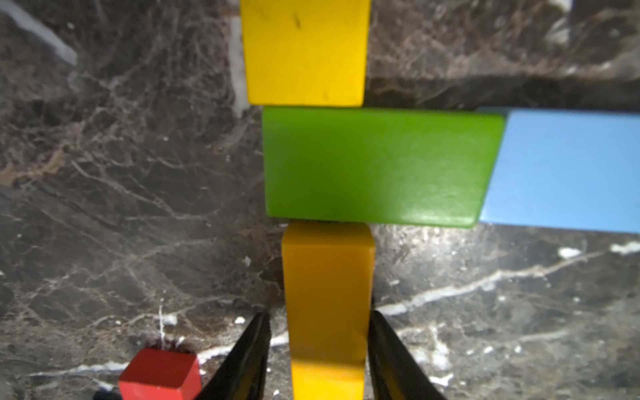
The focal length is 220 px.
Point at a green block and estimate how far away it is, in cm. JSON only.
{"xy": [380, 166], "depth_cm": 5.9}
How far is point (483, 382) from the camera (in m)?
0.10
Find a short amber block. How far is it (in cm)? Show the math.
Pixel: (327, 294)
Edge pixels: (286, 310), (370, 310)
Apparent span = 370 - 286 = 84 px
Real span: about 2.9 cm
Depth = focal length * real span / apparent span = 220 * 2.9 / 84 = 7.6 cm
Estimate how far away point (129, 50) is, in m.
0.07
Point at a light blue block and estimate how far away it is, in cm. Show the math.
Pixel: (568, 169)
Edge pixels: (559, 228), (566, 111)
Apparent span = sqrt((566 - 559)^2 + (228 - 111)^2) = 117 px
Real span: about 2.9 cm
Depth = focal length * real span / apparent span = 220 * 2.9 / 117 = 5.5 cm
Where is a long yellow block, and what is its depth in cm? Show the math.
Pixel: (304, 52)
Edge pixels: (244, 53), (366, 53)
Apparent span = 366 - 244 = 122 px
Real span: about 2.9 cm
Depth = focal length * real span / apparent span = 220 * 2.9 / 122 = 5.2 cm
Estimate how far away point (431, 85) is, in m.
0.07
